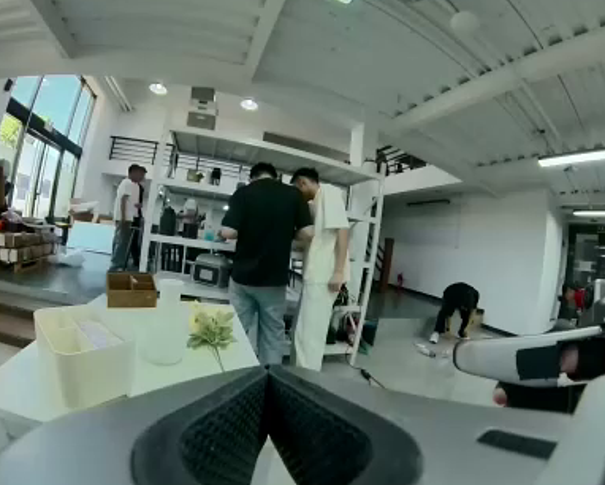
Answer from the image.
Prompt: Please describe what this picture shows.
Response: The picture shows a bright indoor space with a high ceiling, where several people stand or bend down around a large shelving unit, with a pale table and part of a gripper in the foreground.

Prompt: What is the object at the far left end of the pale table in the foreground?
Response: It is a cream-coloured, open-topped container.

Prompt: What distance separates the flowers at 213,327 from the camera? Round it. Tell me briefly.
Response: Around 0.6 m.

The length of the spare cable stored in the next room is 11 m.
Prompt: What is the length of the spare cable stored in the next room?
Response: 11 m.

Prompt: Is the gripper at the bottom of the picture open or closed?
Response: It appears to be closed.

Prompt: What's the straight distance from the spot at pixel 464,205 over to the flowers at 213,327? Round it. Tell me briefly.
Response: Looks like 5.9 m.

